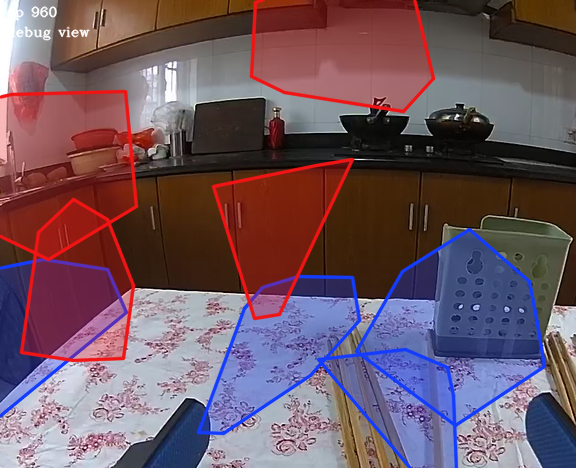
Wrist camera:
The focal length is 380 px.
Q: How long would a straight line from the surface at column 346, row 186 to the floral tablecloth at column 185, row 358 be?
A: 1.17 metres
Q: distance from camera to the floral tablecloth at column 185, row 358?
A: 0.38 metres
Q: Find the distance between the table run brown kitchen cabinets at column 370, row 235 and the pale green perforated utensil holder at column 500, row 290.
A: 1.17 metres
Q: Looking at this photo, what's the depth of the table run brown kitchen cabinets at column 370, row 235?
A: 1.49 metres
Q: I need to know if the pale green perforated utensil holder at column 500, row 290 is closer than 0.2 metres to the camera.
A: No
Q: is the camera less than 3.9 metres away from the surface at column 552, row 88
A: Yes
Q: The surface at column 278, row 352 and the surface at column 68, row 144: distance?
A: 2.38 metres
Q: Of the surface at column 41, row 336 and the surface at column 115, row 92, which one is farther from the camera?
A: The surface at column 115, row 92
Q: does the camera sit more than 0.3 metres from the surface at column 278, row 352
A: Yes
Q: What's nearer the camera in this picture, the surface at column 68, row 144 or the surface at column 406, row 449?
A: The surface at column 406, row 449
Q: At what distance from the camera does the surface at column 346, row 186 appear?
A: 1.47 metres
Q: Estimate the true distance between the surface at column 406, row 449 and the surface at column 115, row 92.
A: 2.56 metres
